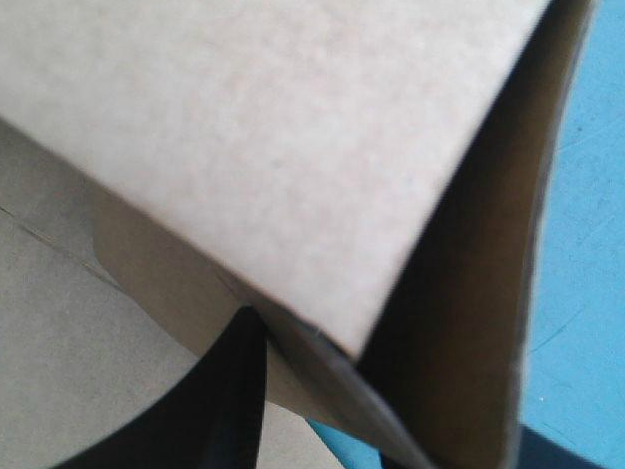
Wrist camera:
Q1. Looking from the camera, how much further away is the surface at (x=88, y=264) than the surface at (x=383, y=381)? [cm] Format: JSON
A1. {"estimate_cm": 13.6}

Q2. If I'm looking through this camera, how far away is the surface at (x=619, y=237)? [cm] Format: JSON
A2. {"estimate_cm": 25.9}

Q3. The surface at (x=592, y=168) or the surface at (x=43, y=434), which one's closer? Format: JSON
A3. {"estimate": "surface at (x=43, y=434)"}

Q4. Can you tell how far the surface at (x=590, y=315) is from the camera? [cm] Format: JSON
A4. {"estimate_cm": 25.2}

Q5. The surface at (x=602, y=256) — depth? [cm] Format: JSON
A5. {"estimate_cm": 25.7}

